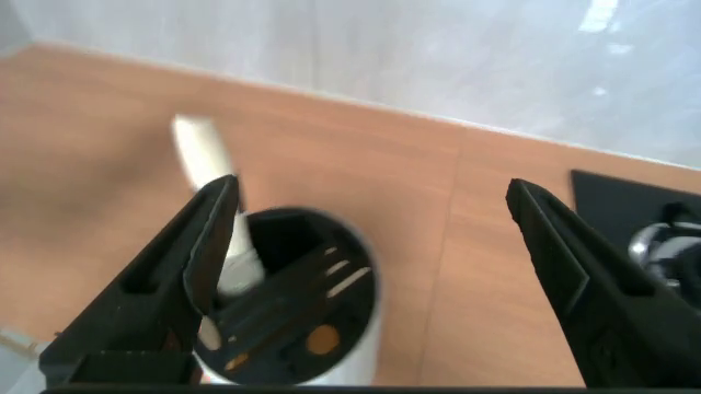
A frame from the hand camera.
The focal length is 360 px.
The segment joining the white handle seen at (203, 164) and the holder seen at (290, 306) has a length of 112 mm.
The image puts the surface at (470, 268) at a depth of 506 mm.
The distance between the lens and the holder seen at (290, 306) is 248 mm.
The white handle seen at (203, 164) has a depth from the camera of 216 mm.
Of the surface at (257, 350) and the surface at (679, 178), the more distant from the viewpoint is the surface at (679, 178).
